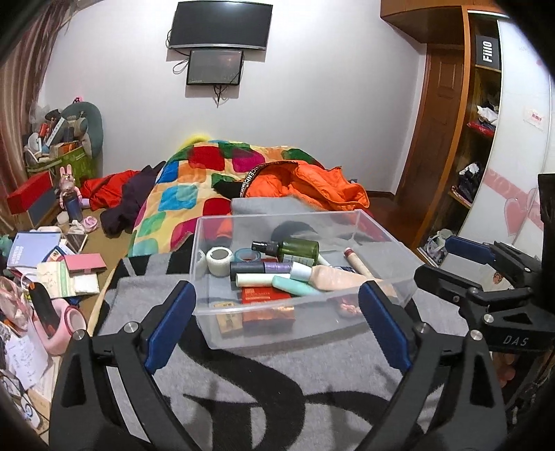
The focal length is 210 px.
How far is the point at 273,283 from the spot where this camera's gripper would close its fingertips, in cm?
11.1

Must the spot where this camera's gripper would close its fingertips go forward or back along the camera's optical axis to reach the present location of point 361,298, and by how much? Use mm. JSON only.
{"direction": "back", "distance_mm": 26}

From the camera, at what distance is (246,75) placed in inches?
52.71

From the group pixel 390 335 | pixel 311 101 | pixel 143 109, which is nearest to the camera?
pixel 390 335

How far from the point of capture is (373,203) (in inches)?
87.84

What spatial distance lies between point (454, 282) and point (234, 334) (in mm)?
180

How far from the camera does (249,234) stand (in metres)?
0.300

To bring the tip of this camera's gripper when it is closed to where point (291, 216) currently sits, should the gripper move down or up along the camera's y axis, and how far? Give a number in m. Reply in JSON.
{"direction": "up", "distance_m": 0.046}

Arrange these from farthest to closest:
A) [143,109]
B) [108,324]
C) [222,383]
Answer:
[143,109] → [108,324] → [222,383]

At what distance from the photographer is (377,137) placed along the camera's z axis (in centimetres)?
191.9

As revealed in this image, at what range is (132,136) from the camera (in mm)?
1325

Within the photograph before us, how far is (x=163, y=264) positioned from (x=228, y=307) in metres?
0.191

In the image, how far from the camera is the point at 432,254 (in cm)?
125.8

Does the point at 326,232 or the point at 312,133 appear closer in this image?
the point at 326,232

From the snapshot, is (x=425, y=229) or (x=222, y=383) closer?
(x=222, y=383)

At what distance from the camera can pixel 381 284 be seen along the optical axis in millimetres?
185

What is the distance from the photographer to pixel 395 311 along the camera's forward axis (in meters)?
0.077

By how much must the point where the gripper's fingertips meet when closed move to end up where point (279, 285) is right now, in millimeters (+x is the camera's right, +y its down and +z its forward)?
(2, 35, 104)

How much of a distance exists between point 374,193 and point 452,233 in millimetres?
1167

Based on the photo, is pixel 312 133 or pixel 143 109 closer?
pixel 143 109

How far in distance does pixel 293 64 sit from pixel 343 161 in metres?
1.063

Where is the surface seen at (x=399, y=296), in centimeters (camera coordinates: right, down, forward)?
(14.5, 8.7, 21.4)

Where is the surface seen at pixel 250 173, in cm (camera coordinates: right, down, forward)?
(-8.2, -15.6, 64.0)

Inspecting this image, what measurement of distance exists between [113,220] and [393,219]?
90.34 inches

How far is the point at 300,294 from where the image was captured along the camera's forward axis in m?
0.238

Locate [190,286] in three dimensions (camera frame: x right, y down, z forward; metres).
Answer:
(-0.045, 0.033, 0.101)

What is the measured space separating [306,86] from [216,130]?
830mm
